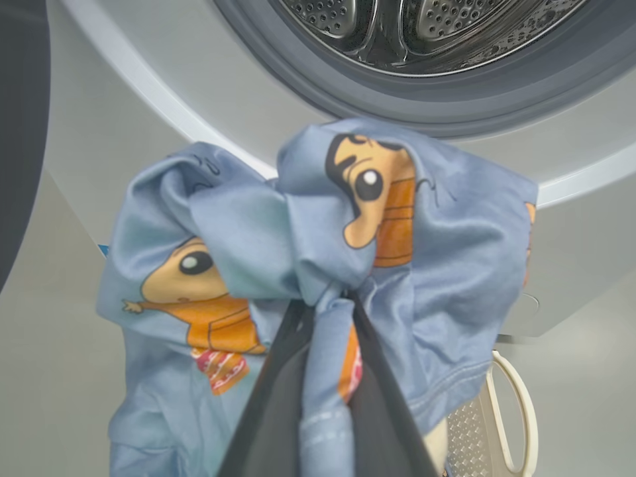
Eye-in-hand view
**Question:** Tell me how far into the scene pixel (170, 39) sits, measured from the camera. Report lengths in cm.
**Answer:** Around 18.1cm.

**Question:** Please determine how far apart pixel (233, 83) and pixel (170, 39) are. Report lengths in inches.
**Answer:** Around 1.6in.

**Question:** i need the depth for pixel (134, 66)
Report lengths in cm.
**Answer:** Around 18.5cm.

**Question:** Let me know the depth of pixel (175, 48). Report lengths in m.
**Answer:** Around 0.184m.

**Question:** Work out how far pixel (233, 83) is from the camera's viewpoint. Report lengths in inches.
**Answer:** Around 8.0in.

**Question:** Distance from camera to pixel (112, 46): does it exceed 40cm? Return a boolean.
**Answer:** False

